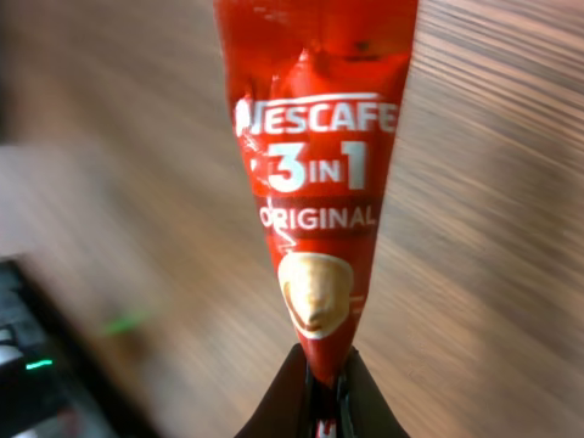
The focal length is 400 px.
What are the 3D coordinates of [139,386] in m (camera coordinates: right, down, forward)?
(-0.115, 0.127, 0.310)

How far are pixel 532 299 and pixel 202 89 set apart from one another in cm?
15.0

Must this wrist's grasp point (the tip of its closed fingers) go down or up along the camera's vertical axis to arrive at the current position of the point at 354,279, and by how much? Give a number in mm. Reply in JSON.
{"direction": "up", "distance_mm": 23}

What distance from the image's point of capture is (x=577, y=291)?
0.099m

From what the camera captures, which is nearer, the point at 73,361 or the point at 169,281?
the point at 169,281

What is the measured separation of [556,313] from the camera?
0.104 metres

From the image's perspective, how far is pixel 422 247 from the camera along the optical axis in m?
0.126

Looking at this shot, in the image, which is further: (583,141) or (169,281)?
(169,281)

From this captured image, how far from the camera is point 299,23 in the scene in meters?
0.073

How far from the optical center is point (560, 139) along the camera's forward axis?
0.093m

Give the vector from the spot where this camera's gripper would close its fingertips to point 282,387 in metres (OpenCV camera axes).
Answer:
(-0.010, -0.005, -0.024)

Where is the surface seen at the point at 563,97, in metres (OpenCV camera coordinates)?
(0.067, -0.030, 0.090)

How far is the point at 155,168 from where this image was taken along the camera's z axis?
0.215 m

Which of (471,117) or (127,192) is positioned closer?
(471,117)

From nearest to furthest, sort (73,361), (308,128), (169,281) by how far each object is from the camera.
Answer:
(308,128)
(169,281)
(73,361)

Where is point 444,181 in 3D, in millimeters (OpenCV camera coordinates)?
(46, -11, 116)

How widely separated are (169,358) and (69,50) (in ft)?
0.646

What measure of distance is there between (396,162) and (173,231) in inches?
5.45

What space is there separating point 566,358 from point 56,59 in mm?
300

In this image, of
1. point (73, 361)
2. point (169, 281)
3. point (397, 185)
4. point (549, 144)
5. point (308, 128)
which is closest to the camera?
point (308, 128)

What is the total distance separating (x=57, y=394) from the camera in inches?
13.58

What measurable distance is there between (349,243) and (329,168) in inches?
0.59

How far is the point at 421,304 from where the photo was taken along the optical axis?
131 mm

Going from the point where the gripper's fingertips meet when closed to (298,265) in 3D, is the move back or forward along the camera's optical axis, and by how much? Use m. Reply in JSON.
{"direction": "back", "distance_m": 0.018}

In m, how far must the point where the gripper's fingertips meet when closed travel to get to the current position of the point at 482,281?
0.056

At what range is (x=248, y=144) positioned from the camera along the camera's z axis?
7.9 centimetres
